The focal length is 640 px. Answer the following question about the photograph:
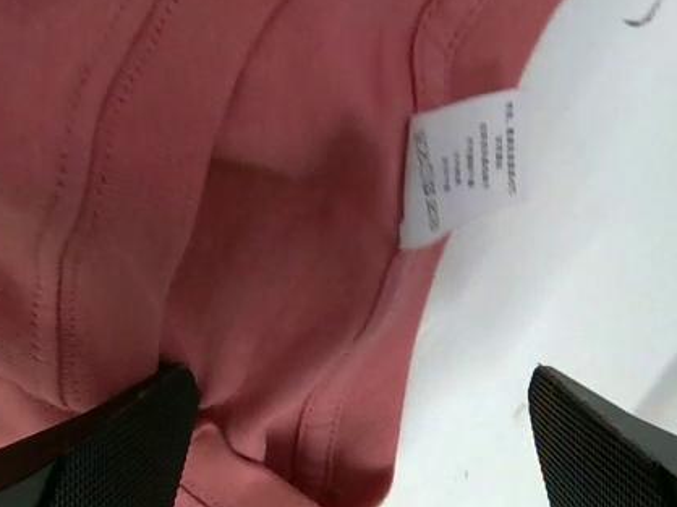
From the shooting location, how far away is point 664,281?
0.639ft

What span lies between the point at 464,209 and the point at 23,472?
106 millimetres

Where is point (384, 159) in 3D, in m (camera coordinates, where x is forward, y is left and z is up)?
(0.137, -0.010, 0.020)

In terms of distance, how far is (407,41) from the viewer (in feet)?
0.43

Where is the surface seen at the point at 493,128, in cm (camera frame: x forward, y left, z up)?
(14.6, -3.6, 2.8)

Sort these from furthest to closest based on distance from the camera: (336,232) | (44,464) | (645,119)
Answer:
(645,119) > (336,232) > (44,464)

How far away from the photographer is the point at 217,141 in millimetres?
126

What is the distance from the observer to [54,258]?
0.12 meters

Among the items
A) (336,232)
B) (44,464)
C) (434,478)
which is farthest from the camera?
(434,478)

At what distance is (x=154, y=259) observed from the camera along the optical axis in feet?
0.41

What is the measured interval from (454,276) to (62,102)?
99mm

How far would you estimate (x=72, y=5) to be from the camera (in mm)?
107

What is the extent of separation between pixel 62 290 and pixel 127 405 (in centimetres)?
2.5

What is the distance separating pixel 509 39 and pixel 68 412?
0.12 m

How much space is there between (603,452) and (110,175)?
0.10m

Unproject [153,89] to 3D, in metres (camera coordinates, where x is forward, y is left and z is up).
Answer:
(0.114, 0.032, 0.028)

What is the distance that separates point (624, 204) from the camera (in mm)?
174

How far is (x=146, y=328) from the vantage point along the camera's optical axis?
0.424 ft

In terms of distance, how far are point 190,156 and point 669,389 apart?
0.633 feet

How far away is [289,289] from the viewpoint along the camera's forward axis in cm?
14.1

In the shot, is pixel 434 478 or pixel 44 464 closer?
pixel 44 464

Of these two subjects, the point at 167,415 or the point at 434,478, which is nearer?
the point at 167,415

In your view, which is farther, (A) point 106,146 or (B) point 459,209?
(B) point 459,209
